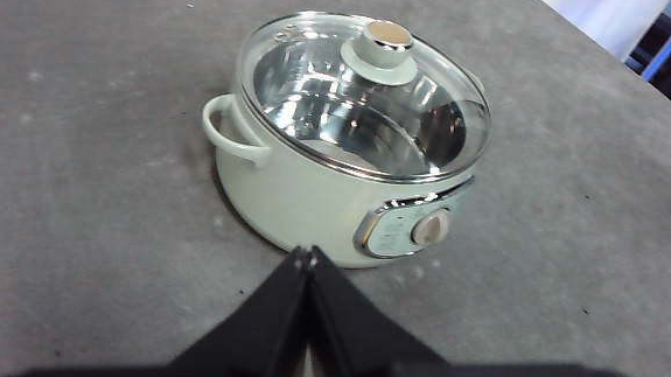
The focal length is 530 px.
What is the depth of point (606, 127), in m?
0.791
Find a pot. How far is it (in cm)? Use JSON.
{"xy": [350, 135], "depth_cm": 58.1}
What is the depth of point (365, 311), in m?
0.095
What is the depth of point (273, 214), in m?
0.449
